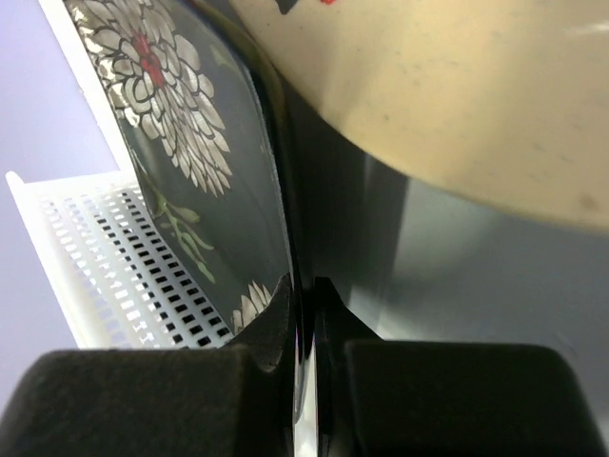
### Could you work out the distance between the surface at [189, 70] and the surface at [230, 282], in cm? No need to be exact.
12 centimeters

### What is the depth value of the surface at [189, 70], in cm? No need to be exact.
15 centimeters

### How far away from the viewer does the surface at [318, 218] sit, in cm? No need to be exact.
14 centimeters

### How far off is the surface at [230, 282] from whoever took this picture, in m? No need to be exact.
0.22 meters

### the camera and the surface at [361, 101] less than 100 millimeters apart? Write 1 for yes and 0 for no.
1

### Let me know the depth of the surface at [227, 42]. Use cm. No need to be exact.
9 centimeters

